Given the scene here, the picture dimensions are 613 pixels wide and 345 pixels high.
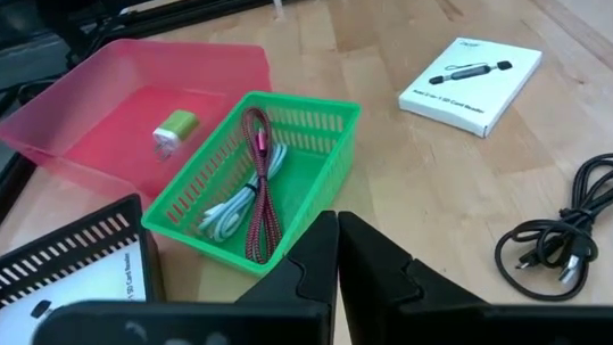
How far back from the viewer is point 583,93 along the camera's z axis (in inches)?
12.60

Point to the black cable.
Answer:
[560,236]

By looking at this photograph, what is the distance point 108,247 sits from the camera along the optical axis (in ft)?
0.974

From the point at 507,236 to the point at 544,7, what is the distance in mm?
331

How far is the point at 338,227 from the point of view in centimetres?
9.4

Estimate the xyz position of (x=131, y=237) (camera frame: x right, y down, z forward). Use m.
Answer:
(-0.144, 0.053, 0.301)

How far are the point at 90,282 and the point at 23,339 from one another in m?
0.053

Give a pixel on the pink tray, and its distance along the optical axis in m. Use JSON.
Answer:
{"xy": [72, 129], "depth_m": 0.448}

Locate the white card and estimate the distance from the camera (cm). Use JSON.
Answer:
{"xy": [471, 74], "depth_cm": 34.6}

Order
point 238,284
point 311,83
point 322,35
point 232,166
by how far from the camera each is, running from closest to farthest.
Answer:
point 238,284 < point 232,166 < point 311,83 < point 322,35

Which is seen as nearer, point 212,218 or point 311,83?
point 212,218

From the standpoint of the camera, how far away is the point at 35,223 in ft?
1.213

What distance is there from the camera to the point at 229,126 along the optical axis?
31.8cm

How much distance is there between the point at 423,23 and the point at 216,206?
0.345m

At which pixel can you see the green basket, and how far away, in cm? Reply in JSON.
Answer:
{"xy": [312, 139], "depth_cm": 33.4}

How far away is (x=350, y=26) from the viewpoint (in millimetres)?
492

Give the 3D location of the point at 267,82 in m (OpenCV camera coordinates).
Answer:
(-0.041, -0.096, 0.391)

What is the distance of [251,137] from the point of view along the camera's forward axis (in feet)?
1.068

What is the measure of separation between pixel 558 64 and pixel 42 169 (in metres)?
0.575

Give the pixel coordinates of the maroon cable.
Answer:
[261,190]

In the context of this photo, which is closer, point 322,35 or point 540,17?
point 540,17

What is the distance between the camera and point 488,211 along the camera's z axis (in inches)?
10.49
